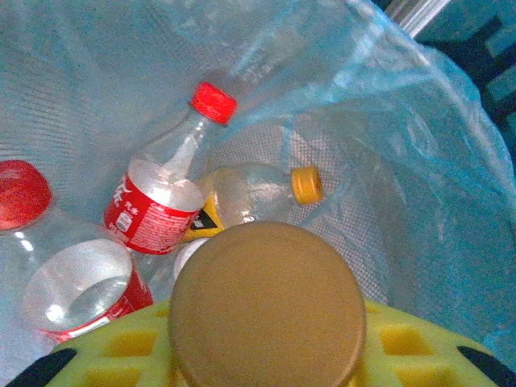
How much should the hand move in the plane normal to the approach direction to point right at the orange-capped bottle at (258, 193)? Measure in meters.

left: 0.003 meters and down: 0.045 meters

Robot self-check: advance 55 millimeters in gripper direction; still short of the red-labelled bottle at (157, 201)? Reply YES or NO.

YES

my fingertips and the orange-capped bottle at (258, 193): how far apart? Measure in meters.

0.180 meters

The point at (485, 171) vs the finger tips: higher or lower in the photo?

higher

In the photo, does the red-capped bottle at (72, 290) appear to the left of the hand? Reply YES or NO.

YES

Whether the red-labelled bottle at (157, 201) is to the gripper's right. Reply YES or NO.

NO

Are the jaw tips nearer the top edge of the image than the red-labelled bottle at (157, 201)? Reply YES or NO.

NO

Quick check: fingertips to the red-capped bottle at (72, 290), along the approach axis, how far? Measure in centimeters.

5.2 centimeters

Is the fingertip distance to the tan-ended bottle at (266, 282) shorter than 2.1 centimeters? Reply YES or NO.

NO

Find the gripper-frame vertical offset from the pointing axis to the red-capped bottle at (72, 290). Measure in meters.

down: 0.040 meters

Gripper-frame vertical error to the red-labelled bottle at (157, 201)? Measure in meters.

down: 0.028 meters

